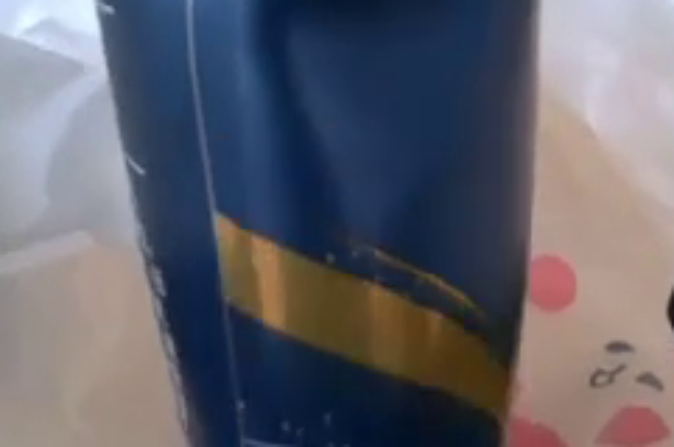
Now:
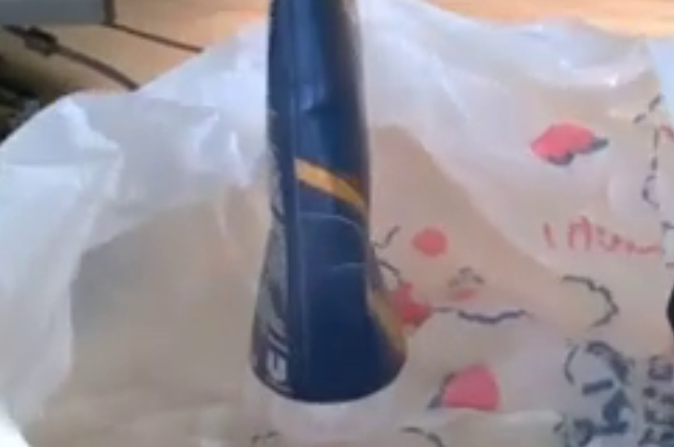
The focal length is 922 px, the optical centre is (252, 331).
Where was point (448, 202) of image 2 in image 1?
[612, 229]
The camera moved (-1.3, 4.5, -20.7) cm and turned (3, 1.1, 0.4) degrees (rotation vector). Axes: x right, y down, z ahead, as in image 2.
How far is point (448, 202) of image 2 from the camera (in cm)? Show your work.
Same point in image 1: (612, 229)
Lens distortion: small
Without the rotation = (612, 229) rotated by (-3, -1.1, -0.4) degrees = (590, 276)
Parallax in x = 590 − 448 = 142 px
Pixels from centre = 590 − 252 = 338 px
Depth = (focal length × move right − pixels from centre × move ahead) / parallax = (922 × (-1.3) − 338 × (-20.7)) / 142 = (-1198.6 − (-6996.6)) / 142 = 5798 / 142 = 40.8 cm
